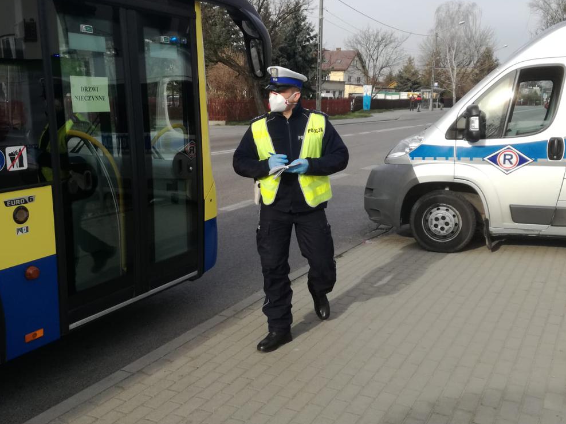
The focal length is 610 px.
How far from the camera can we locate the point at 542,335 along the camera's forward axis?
14.6ft

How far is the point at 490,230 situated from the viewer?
6.59 m

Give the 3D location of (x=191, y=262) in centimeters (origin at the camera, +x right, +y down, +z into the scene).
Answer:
(-73, 40, 488)

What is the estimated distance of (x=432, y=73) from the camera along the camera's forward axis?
2949 inches

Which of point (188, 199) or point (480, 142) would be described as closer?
point (188, 199)

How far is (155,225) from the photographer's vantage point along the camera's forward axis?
449 centimetres

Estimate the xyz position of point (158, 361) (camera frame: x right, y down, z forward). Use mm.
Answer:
(-816, 983, 4050)

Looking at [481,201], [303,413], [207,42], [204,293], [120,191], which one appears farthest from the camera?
[207,42]

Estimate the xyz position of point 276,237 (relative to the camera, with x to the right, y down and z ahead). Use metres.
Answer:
(-0.04, 0.17, 4.17)

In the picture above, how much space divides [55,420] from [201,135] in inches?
92.3

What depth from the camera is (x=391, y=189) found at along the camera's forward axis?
6885 mm

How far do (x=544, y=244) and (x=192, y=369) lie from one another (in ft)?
16.1

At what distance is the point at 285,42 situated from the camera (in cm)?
4307

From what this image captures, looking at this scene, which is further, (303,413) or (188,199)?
(188,199)

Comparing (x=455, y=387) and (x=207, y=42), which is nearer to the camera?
(x=455, y=387)

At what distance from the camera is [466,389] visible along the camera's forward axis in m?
3.61

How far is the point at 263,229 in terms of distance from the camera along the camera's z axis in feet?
13.7

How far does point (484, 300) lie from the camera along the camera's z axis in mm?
5226

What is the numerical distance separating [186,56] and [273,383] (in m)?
2.51

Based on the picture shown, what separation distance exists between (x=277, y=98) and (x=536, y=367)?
242cm

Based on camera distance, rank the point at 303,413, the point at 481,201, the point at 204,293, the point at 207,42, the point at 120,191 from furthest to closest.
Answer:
the point at 207,42 > the point at 481,201 > the point at 204,293 > the point at 120,191 > the point at 303,413

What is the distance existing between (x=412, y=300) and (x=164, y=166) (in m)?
2.38

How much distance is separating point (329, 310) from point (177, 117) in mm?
1902
